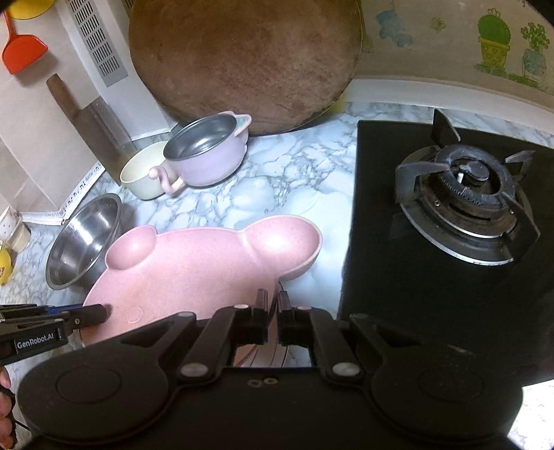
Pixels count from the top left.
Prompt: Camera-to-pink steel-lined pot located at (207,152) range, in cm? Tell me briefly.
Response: Roughly 32.9 centimetres from the viewpoint.

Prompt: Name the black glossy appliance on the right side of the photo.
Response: a gas stove

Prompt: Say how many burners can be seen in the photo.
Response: one

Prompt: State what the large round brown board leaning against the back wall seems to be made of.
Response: wood

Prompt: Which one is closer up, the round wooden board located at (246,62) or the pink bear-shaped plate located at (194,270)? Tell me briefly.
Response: The pink bear-shaped plate is the nearer one.

